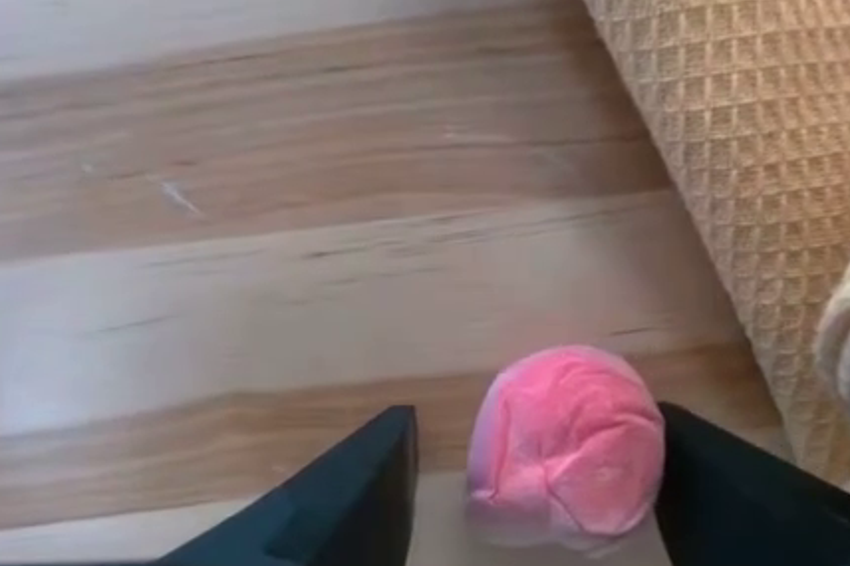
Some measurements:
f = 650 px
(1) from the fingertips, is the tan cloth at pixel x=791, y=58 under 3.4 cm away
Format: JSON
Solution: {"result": false}
